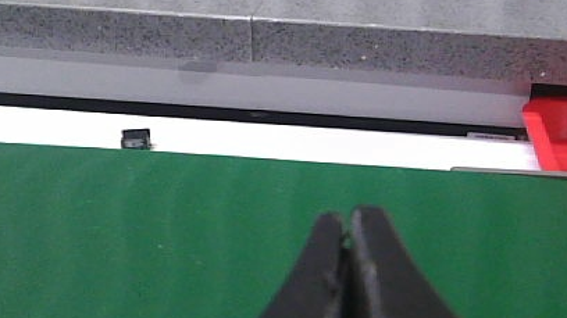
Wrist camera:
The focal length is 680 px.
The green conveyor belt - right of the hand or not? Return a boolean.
false
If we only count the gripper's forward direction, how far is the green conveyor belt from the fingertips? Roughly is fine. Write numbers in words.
sixteen centimetres
